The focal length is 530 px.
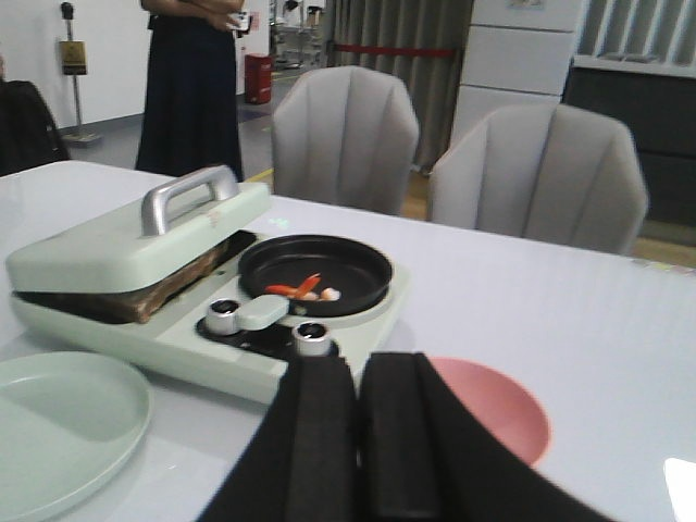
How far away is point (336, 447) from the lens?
82 millimetres

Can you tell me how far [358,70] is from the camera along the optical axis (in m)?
1.827

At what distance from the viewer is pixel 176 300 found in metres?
0.514

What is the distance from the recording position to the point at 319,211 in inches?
37.25

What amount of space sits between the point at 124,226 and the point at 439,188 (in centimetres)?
88.4

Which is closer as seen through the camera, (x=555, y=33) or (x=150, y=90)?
(x=150, y=90)

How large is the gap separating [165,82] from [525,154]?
62.95 inches

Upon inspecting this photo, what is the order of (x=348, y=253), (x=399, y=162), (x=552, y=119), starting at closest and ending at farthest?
(x=348, y=253) → (x=552, y=119) → (x=399, y=162)

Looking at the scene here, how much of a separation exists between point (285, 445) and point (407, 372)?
0.031 m

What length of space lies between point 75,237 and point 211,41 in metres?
1.922

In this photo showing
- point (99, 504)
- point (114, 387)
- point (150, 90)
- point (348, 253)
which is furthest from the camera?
point (150, 90)

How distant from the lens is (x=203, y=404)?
0.470 m

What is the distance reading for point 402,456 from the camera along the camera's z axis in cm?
8.1

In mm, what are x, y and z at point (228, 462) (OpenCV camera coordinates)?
(-89, 163, 411)

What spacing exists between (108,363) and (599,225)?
106.2cm

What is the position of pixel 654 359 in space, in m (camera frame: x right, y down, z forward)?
(0.339, 0.122, 0.593)

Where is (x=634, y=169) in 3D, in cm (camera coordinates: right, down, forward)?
(61.8, -16.9, 115.2)

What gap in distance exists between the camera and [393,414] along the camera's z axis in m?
0.090

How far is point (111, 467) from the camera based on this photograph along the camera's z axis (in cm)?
37.3

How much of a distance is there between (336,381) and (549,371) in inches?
20.29

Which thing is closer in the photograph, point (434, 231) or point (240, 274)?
point (240, 274)

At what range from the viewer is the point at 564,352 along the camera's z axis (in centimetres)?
59.1
